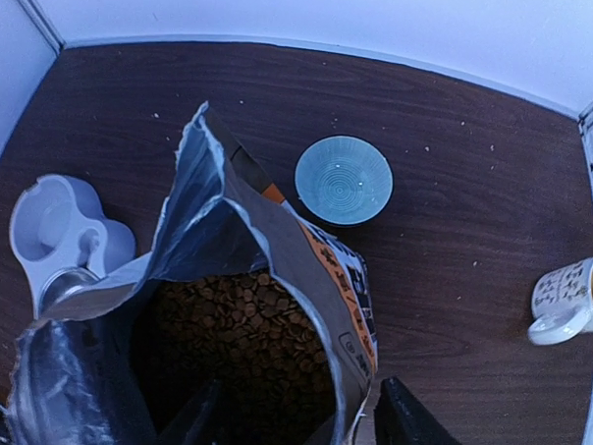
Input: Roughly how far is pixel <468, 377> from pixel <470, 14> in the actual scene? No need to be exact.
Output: 51 centimetres
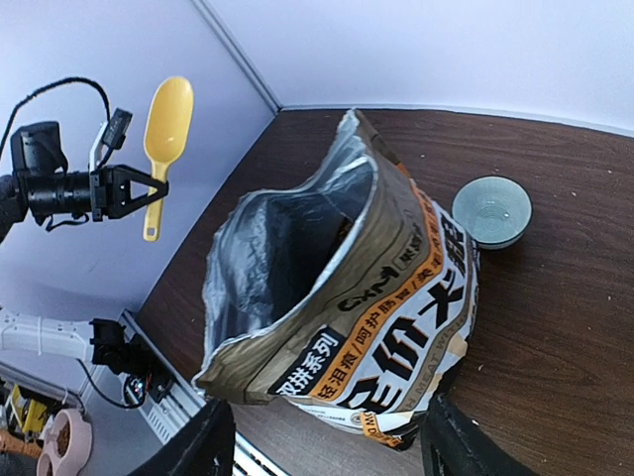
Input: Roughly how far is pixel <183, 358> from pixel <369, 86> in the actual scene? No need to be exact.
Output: 71 centimetres
